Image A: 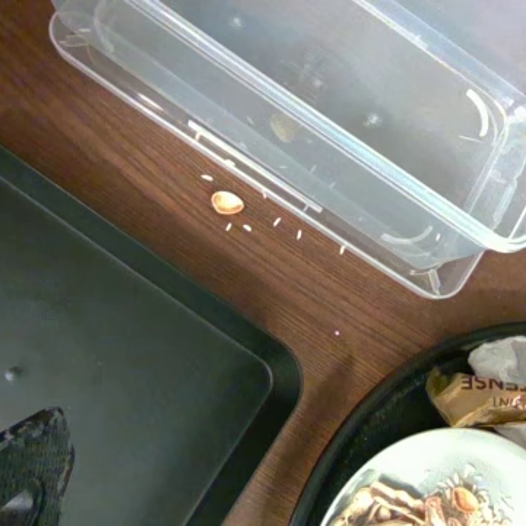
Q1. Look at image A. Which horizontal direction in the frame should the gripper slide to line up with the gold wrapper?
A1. Right

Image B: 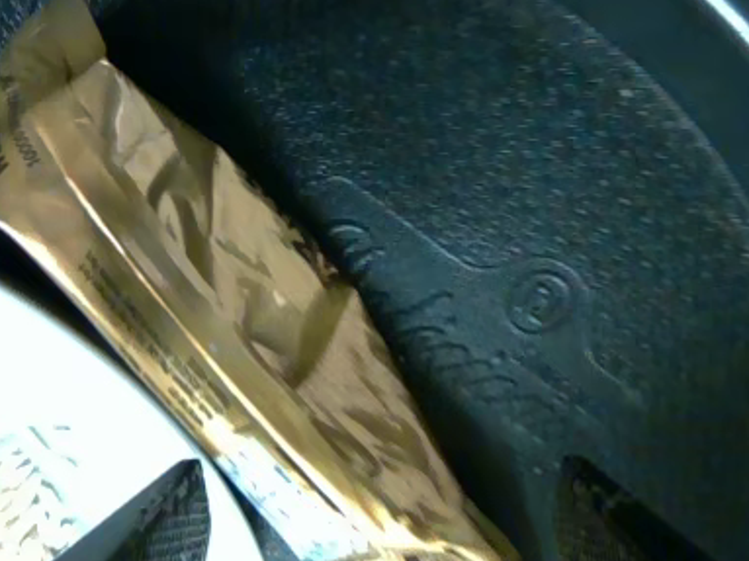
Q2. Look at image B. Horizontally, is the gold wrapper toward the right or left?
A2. Left

